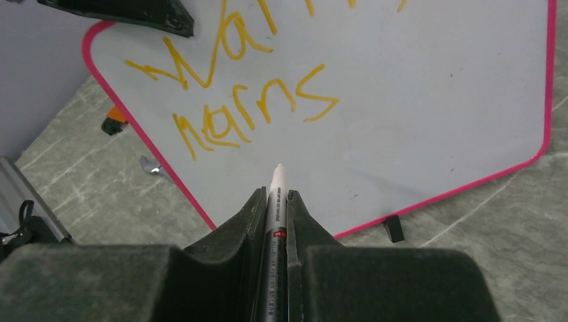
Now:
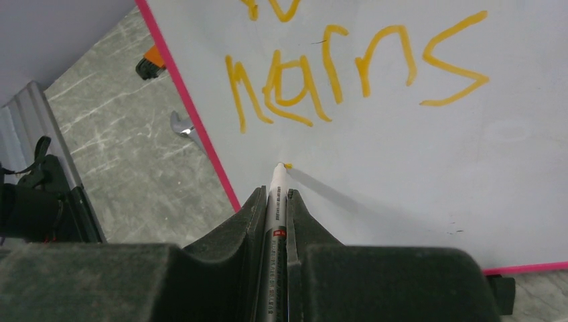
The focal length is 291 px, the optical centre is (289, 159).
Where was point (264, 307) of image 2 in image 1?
on the gripper
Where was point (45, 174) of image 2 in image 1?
[33, 233]
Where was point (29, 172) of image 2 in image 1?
[15, 235]
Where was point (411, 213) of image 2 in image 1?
[321, 192]
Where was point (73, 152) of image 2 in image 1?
[55, 209]
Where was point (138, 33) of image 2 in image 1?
[98, 97]
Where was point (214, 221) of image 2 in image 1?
[192, 235]
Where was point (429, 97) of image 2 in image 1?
[306, 116]
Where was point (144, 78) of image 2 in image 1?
[110, 134]
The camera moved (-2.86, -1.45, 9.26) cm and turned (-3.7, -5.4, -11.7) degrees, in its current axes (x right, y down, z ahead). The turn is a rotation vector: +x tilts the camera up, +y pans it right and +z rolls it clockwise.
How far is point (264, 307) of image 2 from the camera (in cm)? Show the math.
Match in image 1: it moves with the camera, so can't triangulate
Estimated depth ≈ 8.2 cm
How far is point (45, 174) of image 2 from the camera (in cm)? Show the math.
Match in image 1: (33, 233)
Lens distortion: small
Without the rotation = (33, 233) rotated by (3.7, 5.4, 11.7) degrees = (73, 163)
Parallax in x = 73 - 45 = 28 px
Pixels from centre = 73 - 289 = -216 px
Depth = (focal length · move right - pixels from centre · move ahead) / parallax = (291 · (-2.86) - (-216) · 9.26) / 28 = (-832.26 - (-2000.16)) / 28 = 1167.9 / 28 = 41.7 cm
